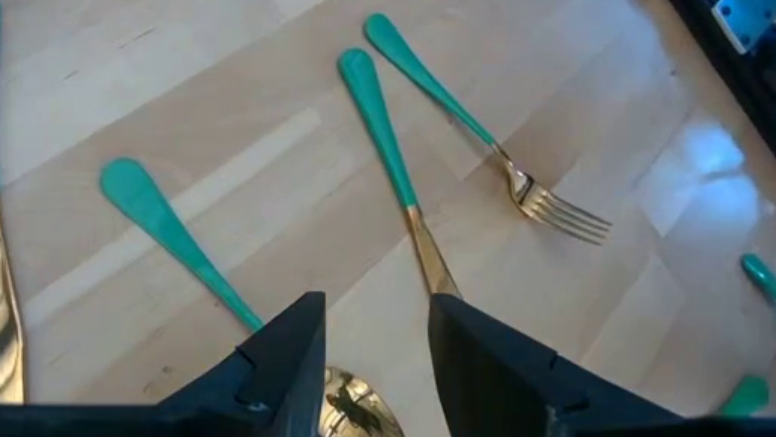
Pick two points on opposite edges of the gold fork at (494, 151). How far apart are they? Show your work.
True size: about 21.4 cm
Opposite edges: (365, 32), (595, 244)
Apparent size = sqrt((595 - 365)^2 + (244 - 32)^2) = 313 px
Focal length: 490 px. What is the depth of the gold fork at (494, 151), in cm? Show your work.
Distance = focal length * true size / apparent size = 490 * 21.4 / 313 = 33.5 cm
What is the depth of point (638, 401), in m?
0.059
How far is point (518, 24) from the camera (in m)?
0.354
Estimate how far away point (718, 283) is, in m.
0.380
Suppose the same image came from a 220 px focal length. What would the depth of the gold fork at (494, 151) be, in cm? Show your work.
Distance = focal length * true size / apparent size = 220 * 21.4 / 313 = 15.0 cm
